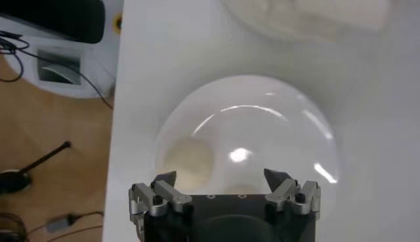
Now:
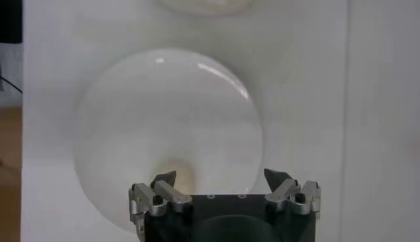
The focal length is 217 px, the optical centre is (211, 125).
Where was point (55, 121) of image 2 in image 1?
[138, 136]
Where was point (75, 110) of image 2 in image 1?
[156, 127]
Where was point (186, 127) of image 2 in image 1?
[259, 154]
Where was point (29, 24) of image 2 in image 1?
[124, 43]
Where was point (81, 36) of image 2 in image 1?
[168, 56]
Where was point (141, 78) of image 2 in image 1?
[221, 102]
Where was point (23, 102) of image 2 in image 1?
[113, 116]
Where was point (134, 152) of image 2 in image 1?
[206, 173]
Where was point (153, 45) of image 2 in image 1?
[234, 67]
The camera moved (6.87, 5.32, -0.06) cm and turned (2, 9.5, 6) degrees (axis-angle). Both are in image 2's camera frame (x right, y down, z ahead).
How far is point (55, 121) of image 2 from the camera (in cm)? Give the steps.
In image 1: (138, 136)
Lens distortion: small
With the camera's turn undone = (138, 136) rotated by (-2, -9.5, -6) degrees = (97, 155)
Parallax in x = 97 - 55 = 42 px
Pixels from centre = 97 - 211 = -114 px
Depth = (focal length × move right - pixels from centre × move ahead) / parallax = (217 × 6.87 - (-114) × (-0.06)) / 42 = (1490.79 - 6.84) / 42 = 1483.95 / 42 = 35.3 cm
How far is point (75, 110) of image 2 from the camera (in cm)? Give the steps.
In image 1: (156, 127)
Lens distortion: small
With the camera's turn undone = (156, 127) rotated by (-2, -9.5, -6) degrees = (117, 143)
Parallax in x = 117 - 75 = 42 px
Pixels from centre = 117 - 211 = -94 px
Depth = (focal length × move right - pixels from centre × move ahead) / parallax = (217 × 6.87 - (-94) × (-0.06)) / 42 = (1490.79 - 5.64) / 42 = 1485.15 / 42 = 35.4 cm
